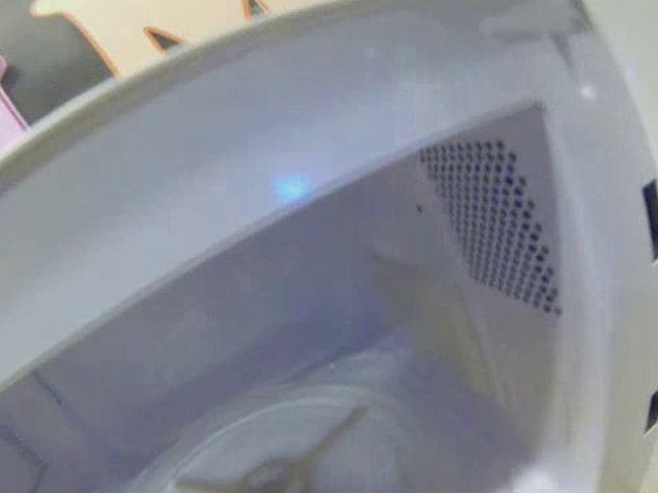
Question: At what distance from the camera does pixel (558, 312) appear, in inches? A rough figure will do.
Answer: Roughly 5in.

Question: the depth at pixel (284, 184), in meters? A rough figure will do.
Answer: Roughly 0.06m.

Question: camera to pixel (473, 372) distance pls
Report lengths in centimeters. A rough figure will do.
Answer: Roughly 19cm.

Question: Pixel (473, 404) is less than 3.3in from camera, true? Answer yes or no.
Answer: No.

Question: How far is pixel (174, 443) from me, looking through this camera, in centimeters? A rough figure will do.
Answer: Roughly 25cm.

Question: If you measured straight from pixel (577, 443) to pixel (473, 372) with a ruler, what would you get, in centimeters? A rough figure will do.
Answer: Roughly 7cm.

